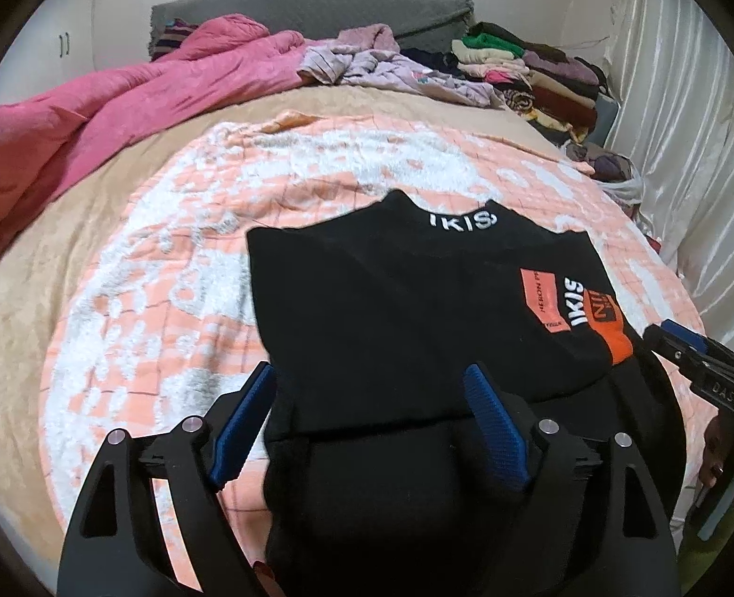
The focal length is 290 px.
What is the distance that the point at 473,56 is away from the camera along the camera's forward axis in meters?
1.171

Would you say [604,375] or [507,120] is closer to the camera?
[604,375]

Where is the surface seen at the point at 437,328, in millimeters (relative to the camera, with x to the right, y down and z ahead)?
(48, 21, 194)

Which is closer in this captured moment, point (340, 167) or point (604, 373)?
point (604, 373)

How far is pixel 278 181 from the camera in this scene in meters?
0.319

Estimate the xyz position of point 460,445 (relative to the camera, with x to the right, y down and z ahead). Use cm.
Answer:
(5.7, 9.0, 15.4)

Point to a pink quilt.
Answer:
(110, 115)

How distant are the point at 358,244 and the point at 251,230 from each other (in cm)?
9.1

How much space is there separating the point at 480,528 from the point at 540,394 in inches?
4.08

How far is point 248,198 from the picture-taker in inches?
10.46

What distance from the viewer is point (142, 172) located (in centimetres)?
34.8

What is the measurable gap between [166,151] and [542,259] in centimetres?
62.5

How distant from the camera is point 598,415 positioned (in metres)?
0.170

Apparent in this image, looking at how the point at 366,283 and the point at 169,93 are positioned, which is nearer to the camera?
the point at 366,283

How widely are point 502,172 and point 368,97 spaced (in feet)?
1.475

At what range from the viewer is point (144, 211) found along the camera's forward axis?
26.3 centimetres

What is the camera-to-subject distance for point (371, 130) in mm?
446

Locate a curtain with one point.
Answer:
(675, 110)

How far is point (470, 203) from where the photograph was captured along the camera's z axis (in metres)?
0.341

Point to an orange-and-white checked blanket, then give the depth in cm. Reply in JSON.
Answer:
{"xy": [181, 275], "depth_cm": 21.4}
